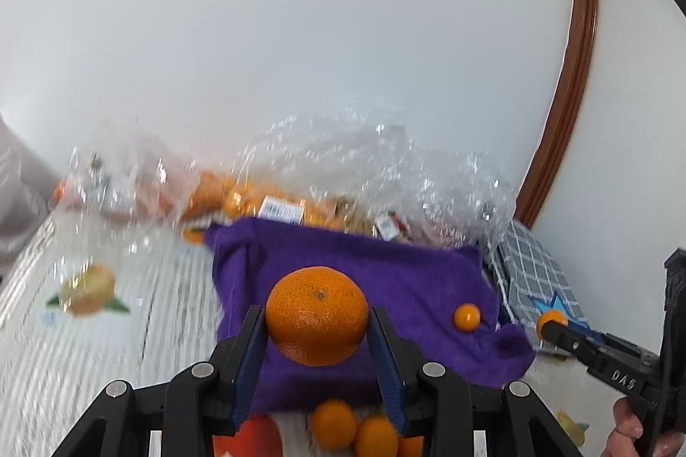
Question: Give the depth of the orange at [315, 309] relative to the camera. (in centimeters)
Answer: About 11.0 cm.

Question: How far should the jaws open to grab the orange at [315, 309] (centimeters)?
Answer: About 4.1 cm.

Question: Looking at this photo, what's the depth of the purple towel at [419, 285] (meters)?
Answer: About 0.375 m.

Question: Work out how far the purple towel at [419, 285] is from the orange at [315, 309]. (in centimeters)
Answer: About 30.1 cm.

